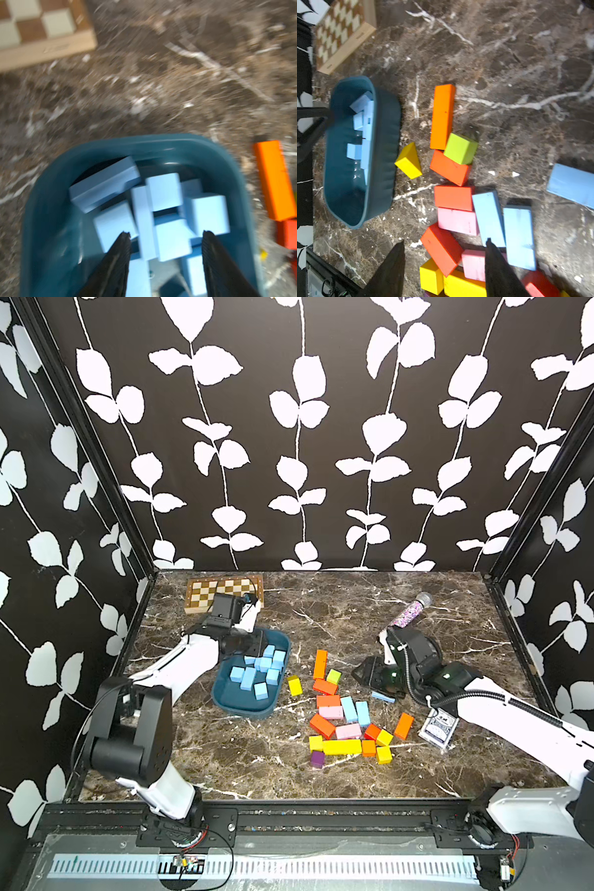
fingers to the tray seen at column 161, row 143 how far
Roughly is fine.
0.07 m in a straight line.
